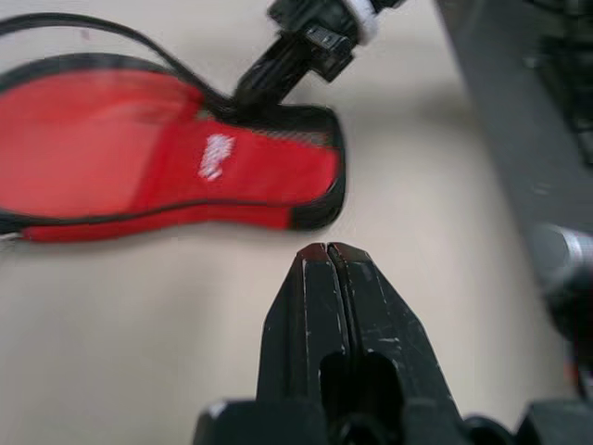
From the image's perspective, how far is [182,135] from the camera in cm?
26.2

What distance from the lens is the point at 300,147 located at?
0.259m

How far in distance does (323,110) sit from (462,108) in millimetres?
146

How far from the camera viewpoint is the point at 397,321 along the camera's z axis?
0.066 meters

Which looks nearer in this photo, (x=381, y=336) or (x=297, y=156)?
(x=381, y=336)

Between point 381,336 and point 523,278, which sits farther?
point 523,278

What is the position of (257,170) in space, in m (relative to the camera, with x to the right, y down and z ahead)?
(-0.026, -0.036, 0.243)

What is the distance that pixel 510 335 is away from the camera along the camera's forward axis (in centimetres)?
21.9

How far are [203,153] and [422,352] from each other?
0.218 metres

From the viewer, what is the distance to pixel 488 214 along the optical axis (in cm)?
27.0

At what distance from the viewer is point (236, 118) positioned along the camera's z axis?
0.288 meters

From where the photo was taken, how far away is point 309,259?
0.261 ft

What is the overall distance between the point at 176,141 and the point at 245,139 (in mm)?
49

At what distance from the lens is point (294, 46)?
9.72 inches

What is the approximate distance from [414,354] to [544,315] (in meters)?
0.222

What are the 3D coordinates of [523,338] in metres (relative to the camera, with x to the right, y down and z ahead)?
(0.138, 0.069, 0.219)

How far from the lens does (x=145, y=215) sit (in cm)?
22.3

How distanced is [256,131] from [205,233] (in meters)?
0.100

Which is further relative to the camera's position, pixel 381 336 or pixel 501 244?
pixel 501 244

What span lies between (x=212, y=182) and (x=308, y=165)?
6.5 cm

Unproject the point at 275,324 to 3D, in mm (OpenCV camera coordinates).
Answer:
(-4, 19, 69)
